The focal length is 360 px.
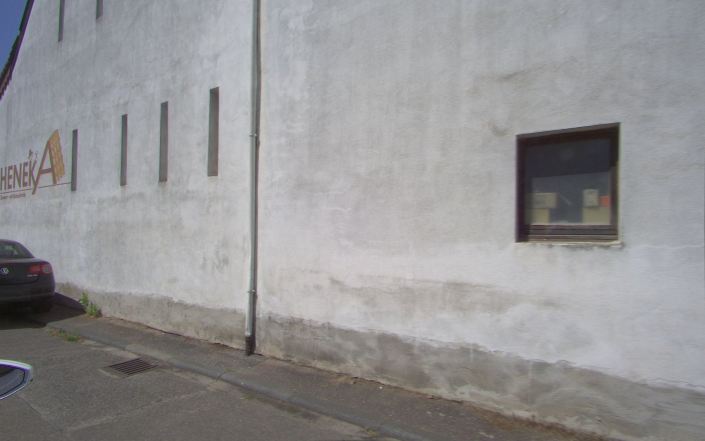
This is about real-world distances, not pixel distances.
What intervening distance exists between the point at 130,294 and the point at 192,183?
2.40m

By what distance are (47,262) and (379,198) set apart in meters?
6.74

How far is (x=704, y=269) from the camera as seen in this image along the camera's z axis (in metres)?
2.48

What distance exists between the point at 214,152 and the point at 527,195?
426 cm

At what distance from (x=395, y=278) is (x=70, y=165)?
7789mm

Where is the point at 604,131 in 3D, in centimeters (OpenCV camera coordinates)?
(202, -74, 289)

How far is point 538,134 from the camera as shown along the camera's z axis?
10.1ft

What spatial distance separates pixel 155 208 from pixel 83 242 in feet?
8.30

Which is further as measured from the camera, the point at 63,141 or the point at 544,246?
the point at 63,141

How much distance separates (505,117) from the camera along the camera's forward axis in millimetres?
3180

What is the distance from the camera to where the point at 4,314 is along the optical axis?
7013 millimetres

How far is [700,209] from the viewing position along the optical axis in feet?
8.15

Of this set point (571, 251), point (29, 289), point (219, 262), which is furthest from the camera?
point (29, 289)

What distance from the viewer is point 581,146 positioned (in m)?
3.03

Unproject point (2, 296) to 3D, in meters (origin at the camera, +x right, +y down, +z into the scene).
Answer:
(-5.82, 1.10, 5.99)

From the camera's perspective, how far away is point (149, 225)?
6.01 m

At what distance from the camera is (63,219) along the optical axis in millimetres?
7756

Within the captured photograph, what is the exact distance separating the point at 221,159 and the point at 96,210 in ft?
12.0

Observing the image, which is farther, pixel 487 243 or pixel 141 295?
pixel 141 295

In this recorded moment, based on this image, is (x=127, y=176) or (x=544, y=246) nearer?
(x=544, y=246)

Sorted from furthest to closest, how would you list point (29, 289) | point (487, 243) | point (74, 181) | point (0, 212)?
point (0, 212) → point (74, 181) → point (29, 289) → point (487, 243)

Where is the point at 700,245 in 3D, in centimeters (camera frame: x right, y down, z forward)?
(240, 12, 248)

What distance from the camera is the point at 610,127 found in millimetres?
2850
